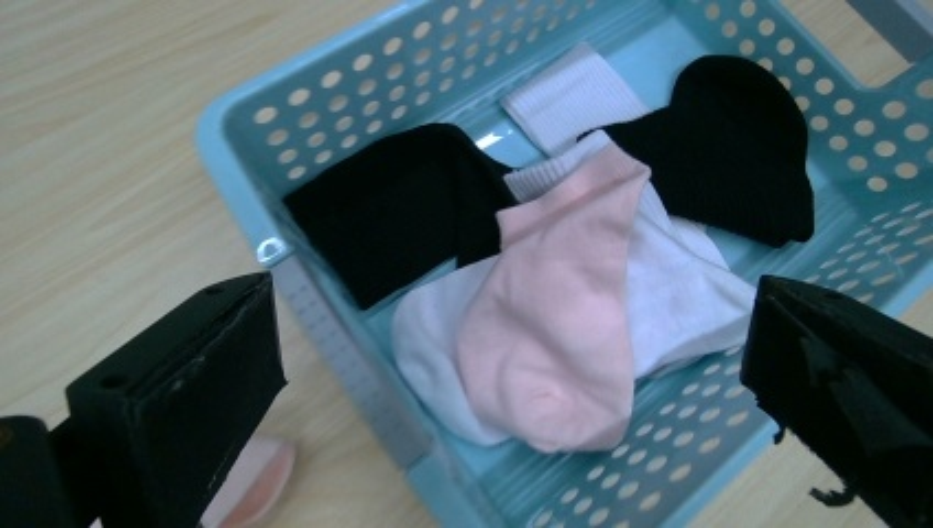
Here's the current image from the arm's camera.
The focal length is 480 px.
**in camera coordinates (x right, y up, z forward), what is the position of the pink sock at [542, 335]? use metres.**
[0.033, -0.031, 0.208]

